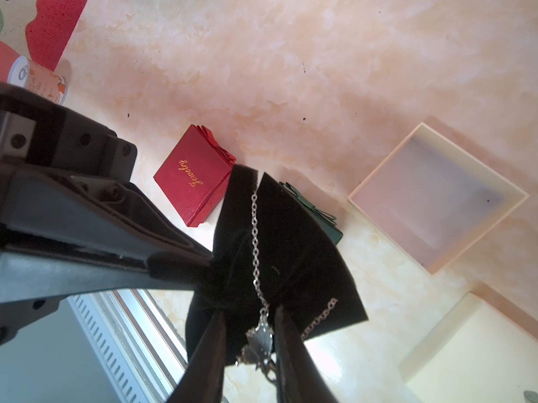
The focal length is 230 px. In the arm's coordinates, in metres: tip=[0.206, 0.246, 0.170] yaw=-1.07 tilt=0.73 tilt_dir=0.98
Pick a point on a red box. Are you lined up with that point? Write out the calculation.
Red box: at (193, 174)
Spot straight below the gripper: (248, 323)
Error right in the picture: about -0.121 m
Error up in the picture: about 0.100 m
Picture right, in the arm's axes = (cos(yaw), sin(yaw)) = (cos(-1.07), sin(-1.07)) = (0.480, -0.877)
Picture up, in the arm's axes = (-sin(yaw), cos(yaw)) = (0.877, 0.480)
Move = error right * picture right + error up * picture up = -0.121 * (0.480, -0.877) + 0.100 * (0.877, 0.480) = (0.030, 0.154) m
Target = tip + move = (0.206, 0.246) + (0.030, 0.154) = (0.236, 0.400) m
Length of the move = sqrt(0.030^2 + 0.154^2) = 0.157 m
Lined up (within 0.02 m)? 0.157 >= 0.02, so no
